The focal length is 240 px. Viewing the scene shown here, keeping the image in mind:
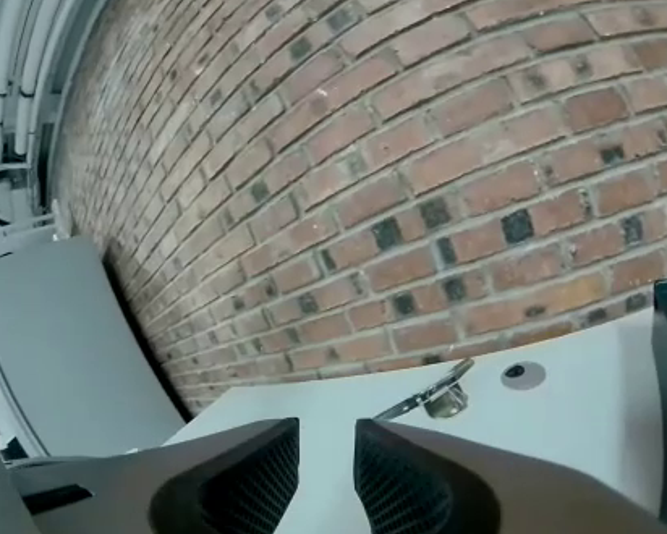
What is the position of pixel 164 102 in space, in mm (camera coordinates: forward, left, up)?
(512, 436, 446)

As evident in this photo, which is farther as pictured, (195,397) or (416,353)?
(195,397)

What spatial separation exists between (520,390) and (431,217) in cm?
26.3

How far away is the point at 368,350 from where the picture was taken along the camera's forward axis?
445 millimetres

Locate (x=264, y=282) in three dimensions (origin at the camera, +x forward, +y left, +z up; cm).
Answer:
(51.1, 14.7, -3.2)

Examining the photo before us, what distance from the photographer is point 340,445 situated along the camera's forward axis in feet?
0.932

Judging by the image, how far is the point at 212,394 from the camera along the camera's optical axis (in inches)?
29.25

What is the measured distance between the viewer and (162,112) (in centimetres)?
52.2

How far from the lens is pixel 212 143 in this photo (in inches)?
18.84

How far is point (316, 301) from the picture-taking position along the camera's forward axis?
468 mm

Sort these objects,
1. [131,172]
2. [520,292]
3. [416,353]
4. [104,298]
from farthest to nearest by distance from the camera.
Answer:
[104,298]
[131,172]
[416,353]
[520,292]

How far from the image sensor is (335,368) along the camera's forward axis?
0.487 metres

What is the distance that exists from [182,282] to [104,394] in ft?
1.761

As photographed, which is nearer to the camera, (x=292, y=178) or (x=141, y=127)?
(x=292, y=178)

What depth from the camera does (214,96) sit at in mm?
449

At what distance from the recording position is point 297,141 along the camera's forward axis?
0.406 m

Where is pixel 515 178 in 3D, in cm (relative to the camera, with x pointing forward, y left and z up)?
(29.0, -24.9, 12.6)

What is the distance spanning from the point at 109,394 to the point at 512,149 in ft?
4.070

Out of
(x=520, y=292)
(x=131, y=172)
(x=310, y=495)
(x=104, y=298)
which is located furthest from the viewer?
(x=104, y=298)

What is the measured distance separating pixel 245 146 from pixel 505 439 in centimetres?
60.4

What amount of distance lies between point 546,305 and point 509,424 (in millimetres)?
200

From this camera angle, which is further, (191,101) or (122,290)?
(122,290)

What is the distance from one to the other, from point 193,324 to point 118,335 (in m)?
0.395
